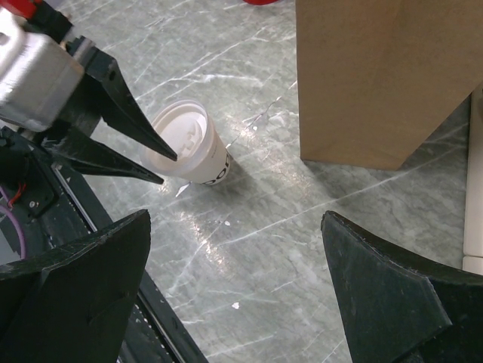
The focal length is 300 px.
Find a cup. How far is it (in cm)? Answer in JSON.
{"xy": [185, 125], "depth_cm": 33.8}
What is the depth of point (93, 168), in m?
0.264
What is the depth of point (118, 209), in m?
0.459
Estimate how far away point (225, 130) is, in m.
0.445
